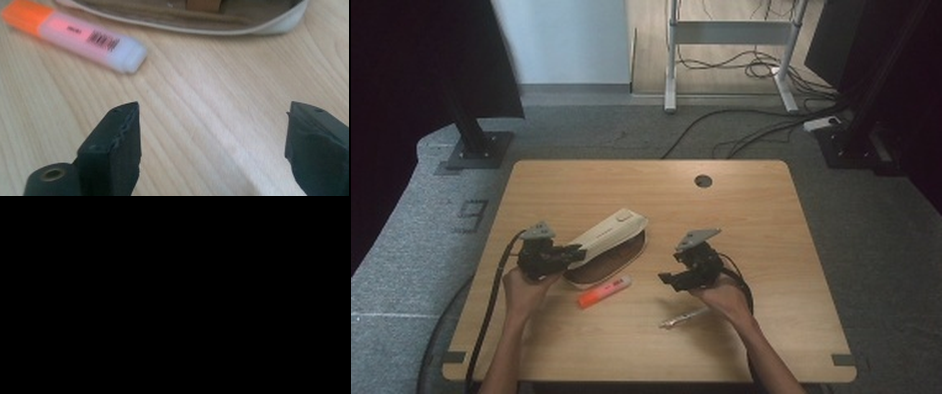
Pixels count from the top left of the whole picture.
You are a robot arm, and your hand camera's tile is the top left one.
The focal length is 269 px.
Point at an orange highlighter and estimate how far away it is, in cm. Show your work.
Location: (74, 35)
Edge pixels: (67, 49), (79, 19)
Size in pixels = √((79 - 67)² + (49 - 19)²) = 32 px
Actual size ≈ 2.4 cm
Depth = focal length · actual size / size in pixels = 269 · 2.4 / 32 = 20.2 cm
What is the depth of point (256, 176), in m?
0.149
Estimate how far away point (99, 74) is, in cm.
19.0
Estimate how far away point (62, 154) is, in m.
0.163
